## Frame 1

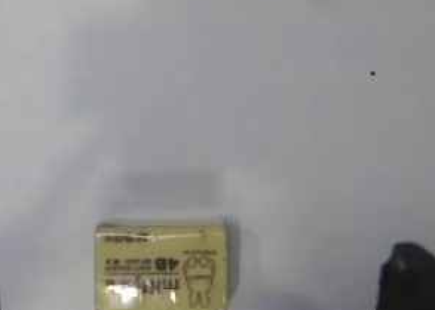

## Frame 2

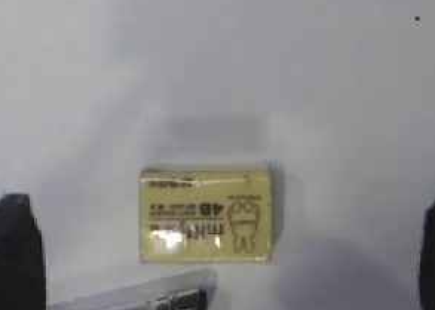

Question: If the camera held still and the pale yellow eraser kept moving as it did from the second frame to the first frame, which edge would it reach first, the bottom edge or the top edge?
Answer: the bottom edge

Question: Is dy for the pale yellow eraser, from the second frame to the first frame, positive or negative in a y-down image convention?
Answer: positive

